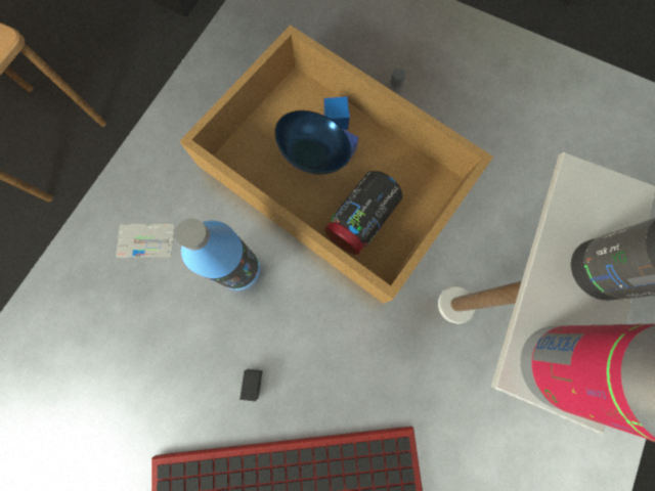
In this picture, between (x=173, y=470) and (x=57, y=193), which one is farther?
(x=57, y=193)

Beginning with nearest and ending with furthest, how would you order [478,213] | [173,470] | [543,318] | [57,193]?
1. [543,318]
2. [173,470]
3. [478,213]
4. [57,193]

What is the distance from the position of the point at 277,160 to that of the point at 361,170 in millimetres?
141

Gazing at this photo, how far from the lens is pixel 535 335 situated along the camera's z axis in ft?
0.867

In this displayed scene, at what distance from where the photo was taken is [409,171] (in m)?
0.593

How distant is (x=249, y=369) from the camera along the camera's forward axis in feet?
1.675

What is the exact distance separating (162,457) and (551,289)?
1.674ft

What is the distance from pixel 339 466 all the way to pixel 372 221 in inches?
13.19

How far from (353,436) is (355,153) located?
0.430 metres

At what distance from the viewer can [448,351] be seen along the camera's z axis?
529 mm

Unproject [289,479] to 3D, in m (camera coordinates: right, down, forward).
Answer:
(-0.051, 0.310, 0.472)

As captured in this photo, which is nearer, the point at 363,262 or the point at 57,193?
the point at 363,262

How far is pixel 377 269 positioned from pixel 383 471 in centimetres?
27.6

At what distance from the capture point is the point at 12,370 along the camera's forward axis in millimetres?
515

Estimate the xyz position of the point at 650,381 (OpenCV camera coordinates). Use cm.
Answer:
(14.5, 6.1, 16.1)

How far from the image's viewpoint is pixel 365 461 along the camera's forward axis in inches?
18.83

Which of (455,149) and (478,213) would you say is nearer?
(455,149)

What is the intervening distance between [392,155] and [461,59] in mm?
236

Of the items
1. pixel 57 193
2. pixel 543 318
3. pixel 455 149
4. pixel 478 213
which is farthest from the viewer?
pixel 57 193

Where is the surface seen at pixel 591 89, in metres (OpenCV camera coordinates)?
(0.472, -0.279, 0.638)

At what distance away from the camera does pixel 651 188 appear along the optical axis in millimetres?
300

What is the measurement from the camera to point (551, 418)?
0.510 meters

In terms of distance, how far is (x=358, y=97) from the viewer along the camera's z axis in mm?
592
